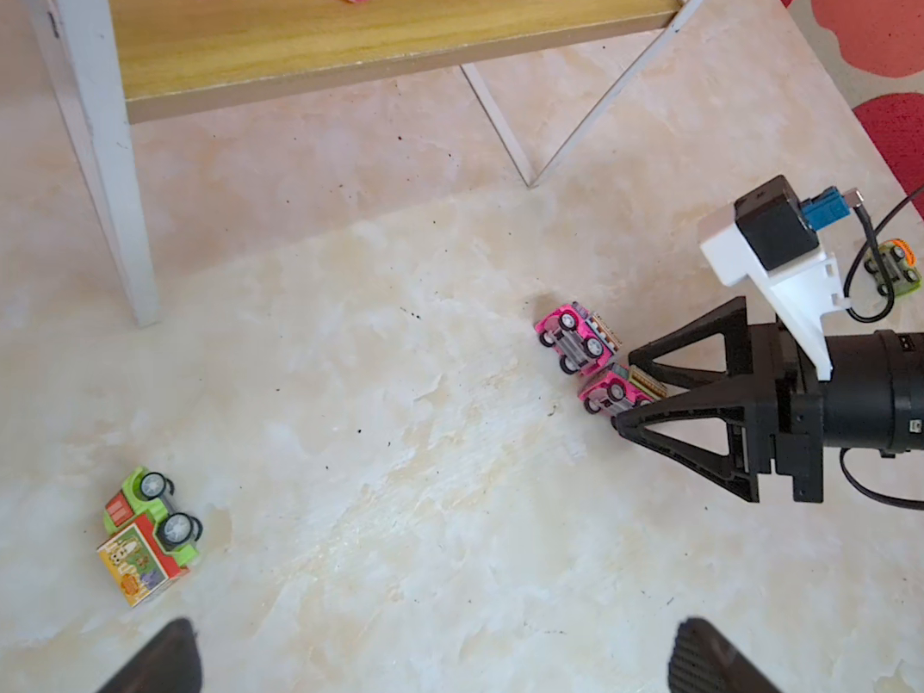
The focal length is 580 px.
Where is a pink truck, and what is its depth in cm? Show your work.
Position in the image: (569, 331)
Endpoints: (554, 310), (600, 369)
Size in pixels = √((600 - 554)² + (369 - 310)²) = 75 px
True size ≈ 4.7 cm
Depth = focal length · true size / size in pixels = 580 · 4.7 / 75 = 36.3 cm
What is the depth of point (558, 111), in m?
0.49
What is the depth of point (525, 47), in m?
0.27
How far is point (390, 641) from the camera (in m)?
0.30
